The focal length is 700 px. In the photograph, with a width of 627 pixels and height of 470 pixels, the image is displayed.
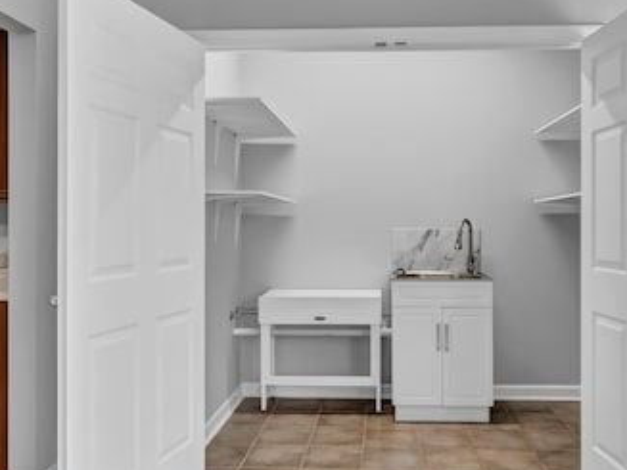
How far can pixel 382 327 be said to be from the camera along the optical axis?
474cm

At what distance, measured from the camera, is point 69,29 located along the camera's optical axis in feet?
7.19

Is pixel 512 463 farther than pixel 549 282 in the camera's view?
No

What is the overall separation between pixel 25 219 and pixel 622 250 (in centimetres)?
243

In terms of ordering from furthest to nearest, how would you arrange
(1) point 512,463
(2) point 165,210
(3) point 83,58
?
1. (1) point 512,463
2. (2) point 165,210
3. (3) point 83,58

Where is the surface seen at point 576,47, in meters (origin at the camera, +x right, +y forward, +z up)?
(1.19, 3.08, 0.85)

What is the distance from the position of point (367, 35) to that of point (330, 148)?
68.8 inches

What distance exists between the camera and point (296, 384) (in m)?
4.45

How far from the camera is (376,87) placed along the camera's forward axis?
15.8ft

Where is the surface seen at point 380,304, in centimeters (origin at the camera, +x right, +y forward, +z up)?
(44, 448, -45)

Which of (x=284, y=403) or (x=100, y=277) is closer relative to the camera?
(x=100, y=277)

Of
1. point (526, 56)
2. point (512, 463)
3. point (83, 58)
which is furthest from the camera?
point (526, 56)

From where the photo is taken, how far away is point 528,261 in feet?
15.6

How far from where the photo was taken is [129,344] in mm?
2546

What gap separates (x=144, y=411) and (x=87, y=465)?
1.21ft

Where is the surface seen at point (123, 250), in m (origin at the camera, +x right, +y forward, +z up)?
(-0.66, 2.49, -0.05)

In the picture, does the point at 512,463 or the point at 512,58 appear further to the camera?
the point at 512,58

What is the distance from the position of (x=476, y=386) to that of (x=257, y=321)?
5.08ft

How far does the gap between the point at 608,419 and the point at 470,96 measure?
2663 millimetres

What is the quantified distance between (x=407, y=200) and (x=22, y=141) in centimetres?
261

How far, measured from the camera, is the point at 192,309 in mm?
3031

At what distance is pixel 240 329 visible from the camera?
15.3 feet

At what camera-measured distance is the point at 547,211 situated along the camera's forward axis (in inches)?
186
